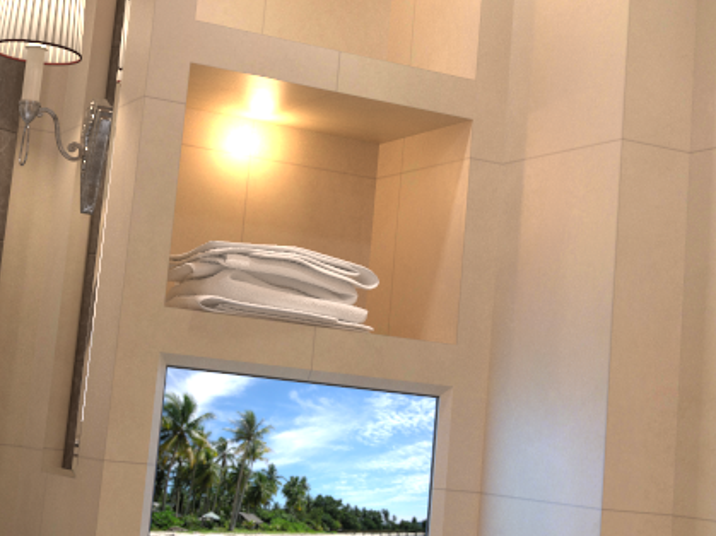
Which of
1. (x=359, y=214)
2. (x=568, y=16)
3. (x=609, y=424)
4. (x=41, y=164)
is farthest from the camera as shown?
(x=359, y=214)

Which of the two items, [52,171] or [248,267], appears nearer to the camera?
[248,267]

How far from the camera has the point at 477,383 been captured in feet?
9.70

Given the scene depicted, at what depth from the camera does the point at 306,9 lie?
325cm

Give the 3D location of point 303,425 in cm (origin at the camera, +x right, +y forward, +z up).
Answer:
(-10, 280, -29)

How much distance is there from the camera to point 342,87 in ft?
9.37

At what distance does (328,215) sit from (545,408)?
2.33ft

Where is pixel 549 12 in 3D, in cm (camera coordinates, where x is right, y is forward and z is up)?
(37, 294, 50)

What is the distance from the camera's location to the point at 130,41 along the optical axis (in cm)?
277

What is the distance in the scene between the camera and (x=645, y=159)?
8.90 ft

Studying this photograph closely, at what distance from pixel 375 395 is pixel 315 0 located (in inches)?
36.0

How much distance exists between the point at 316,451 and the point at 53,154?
2.75 feet

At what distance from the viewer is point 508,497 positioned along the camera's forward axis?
2860mm

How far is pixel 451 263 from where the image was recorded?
299 centimetres

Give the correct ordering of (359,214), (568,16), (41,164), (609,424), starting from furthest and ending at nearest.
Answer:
(359,214)
(41,164)
(568,16)
(609,424)

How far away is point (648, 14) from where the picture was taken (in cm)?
274

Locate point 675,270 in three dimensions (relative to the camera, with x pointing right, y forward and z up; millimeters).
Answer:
(560, 2728, -2)

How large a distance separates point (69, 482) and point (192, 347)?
340 millimetres

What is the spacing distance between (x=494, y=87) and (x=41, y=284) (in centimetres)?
100

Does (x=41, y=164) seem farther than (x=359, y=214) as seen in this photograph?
No

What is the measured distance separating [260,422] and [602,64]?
90 cm

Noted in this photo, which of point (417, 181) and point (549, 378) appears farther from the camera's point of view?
point (417, 181)

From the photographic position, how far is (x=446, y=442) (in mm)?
2920
